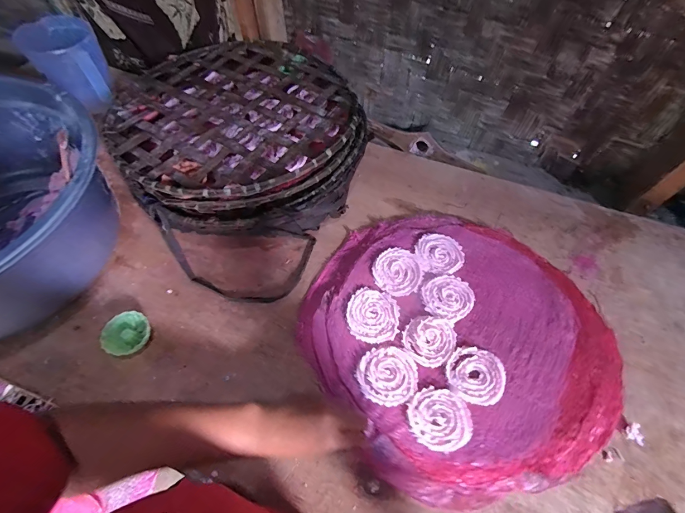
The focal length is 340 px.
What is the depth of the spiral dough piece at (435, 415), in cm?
43.5
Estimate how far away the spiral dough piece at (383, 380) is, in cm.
46.3
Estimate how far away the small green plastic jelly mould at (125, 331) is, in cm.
49.5
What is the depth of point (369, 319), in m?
0.507
